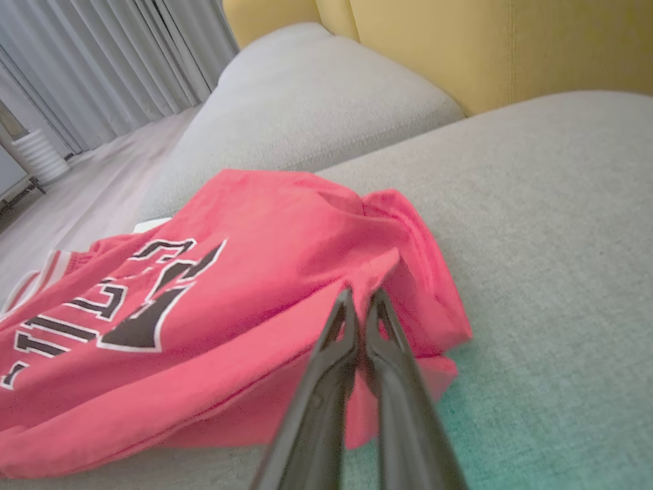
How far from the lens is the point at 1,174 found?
2323 millimetres

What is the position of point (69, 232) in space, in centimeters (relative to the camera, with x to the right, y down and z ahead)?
(-124.5, -5.8, 173.0)

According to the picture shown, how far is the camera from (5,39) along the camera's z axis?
2948 mm

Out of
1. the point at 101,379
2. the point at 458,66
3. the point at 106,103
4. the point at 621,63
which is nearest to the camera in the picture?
the point at 101,379

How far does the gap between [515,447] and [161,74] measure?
3.805 meters

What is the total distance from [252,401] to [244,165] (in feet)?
1.493

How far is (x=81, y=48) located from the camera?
306.7cm

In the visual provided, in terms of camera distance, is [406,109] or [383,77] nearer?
[406,109]

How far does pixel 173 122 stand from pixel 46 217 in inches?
52.69

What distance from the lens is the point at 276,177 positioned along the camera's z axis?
28.3cm

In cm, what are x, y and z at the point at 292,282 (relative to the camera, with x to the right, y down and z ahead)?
(-1.6, 1.8, 15.8)

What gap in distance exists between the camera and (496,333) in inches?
5.53

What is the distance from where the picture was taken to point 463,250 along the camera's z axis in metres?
0.186

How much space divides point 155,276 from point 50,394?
9.7cm

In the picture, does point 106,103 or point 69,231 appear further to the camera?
point 106,103

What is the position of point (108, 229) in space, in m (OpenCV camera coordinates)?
(-0.955, -0.067, 1.566)

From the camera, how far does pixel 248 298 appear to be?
161mm

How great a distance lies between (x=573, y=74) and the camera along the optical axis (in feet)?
1.396

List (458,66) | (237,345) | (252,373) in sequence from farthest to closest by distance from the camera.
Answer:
(458,66) → (237,345) → (252,373)

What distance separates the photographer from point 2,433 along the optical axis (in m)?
0.170

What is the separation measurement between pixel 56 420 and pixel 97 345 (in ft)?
0.115

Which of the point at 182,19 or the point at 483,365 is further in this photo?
the point at 182,19

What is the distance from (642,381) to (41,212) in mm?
2862
